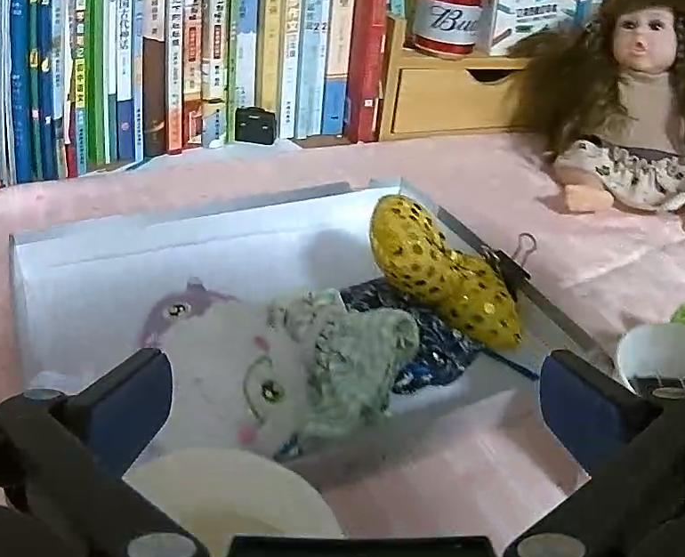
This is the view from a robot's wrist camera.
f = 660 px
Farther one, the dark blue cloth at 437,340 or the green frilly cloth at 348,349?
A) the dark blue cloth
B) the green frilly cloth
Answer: A
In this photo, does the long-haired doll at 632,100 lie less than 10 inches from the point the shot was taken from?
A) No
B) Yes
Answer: A
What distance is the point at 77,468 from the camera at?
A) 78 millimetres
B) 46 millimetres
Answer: A
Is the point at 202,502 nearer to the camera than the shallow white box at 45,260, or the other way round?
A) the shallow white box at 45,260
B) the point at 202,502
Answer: B
